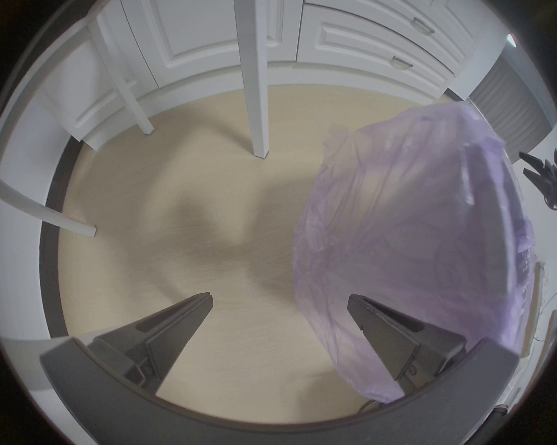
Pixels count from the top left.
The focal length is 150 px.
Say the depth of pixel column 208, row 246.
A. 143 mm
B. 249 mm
B.
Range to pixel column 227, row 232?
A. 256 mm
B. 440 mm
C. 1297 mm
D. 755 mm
A.
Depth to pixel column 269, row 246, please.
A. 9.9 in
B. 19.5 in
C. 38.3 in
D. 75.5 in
A.
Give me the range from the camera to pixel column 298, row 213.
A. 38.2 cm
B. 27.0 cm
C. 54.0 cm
B.
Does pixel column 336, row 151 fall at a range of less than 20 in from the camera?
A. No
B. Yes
B.
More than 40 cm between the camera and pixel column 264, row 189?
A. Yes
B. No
B.
